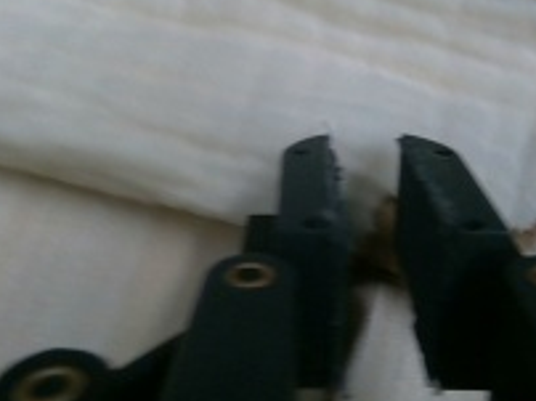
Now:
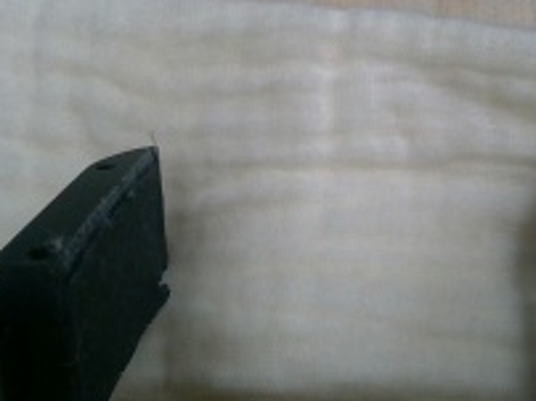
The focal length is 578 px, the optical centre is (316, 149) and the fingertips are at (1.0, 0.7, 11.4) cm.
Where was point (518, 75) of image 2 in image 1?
out of view
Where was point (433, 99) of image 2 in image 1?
out of view
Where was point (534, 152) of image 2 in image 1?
[286, 28]
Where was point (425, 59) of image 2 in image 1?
out of view
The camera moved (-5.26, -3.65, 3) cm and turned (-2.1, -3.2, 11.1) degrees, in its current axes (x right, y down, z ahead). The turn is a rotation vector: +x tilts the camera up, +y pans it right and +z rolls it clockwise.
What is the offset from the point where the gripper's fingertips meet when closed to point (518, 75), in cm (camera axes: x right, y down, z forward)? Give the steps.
Same point in image 1: out of view, so can't triangulate
Depth by eye ≈ 12.6 cm
Right of the camera = (x − centre x) × depth ÷ focal length = (518 − 316) × 12.6 ÷ 578 = 4.4 cm
Down from the camera = (y − centre y) × depth ÷ focal length = (75 − 149) × 12.6 ÷ 578 = -1.6 cm
Offset = (right, down, depth) − fingertips = (4.4, -1.6, 12.6) − (1.0, 0.7, 11.4) = (3.4, -2.3, 1.2) cm
If I closed now, would that point be between the fingertips? no
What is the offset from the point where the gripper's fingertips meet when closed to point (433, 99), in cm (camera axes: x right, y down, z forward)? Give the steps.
Same point in image 1: out of view, so can't triangulate
Depth by eye ≈ 12.3 cm
Right of the camera = (x − centre x) × depth ÷ focal length = (433 − 316) × 12.3 ÷ 578 = 2.5 cm
Down from the camera = (y − centre y) × depth ÷ focal length = (99 − 149) × 12.3 ÷ 578 = -1.1 cm
Offset = (right, down, depth) − fingertips = (2.5, -1.1, 12.3) − (1.0, 0.7, 11.4) = (1.5, -1.8, 0.9) cm
If I closed now, would that point be between the fingertips? maybe
